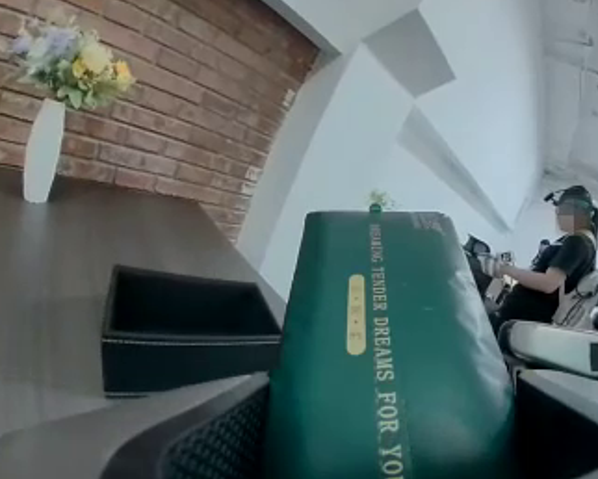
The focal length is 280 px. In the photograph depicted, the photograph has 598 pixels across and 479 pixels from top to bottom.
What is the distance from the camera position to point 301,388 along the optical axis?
0.10 meters

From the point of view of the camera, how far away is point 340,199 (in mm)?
1100

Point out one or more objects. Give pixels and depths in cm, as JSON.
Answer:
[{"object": "packet", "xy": [385, 398], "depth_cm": 8.8}, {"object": "low black box", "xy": [184, 327], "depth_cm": 41.0}]

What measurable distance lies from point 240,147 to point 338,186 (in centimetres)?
38.1

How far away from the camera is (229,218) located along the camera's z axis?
1086mm

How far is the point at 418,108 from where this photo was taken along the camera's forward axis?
1170 mm

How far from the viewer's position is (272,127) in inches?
39.70

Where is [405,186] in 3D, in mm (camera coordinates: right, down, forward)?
(660, -345, 1669)

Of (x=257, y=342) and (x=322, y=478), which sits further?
(x=257, y=342)

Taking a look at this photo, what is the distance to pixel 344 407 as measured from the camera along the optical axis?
3.52 inches

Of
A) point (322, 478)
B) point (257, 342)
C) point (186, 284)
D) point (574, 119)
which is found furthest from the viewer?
point (574, 119)

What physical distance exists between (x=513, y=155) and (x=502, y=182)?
329mm

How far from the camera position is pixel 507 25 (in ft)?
4.03

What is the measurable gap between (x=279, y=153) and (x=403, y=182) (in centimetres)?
94.6

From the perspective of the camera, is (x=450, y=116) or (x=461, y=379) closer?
(x=461, y=379)

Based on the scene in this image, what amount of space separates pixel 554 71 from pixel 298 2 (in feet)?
9.57

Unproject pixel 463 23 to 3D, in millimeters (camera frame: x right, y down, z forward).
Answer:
(546, -834, 773)

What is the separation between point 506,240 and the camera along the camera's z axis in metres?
3.88
